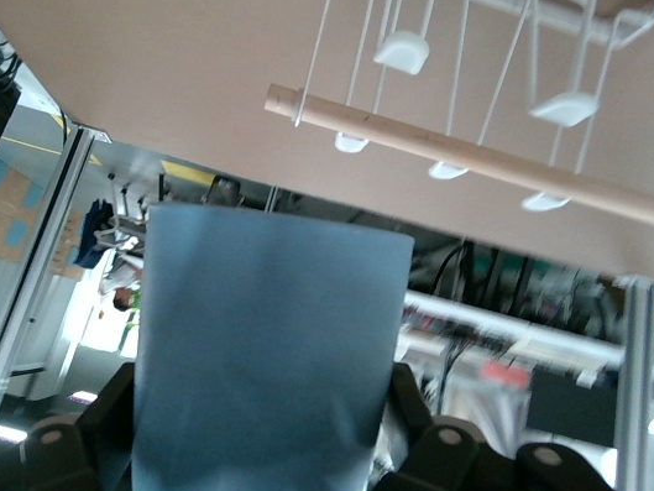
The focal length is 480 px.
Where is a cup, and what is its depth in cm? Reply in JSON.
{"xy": [266, 337], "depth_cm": 11.6}
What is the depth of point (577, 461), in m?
0.099
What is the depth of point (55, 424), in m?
0.113
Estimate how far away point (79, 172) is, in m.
0.914
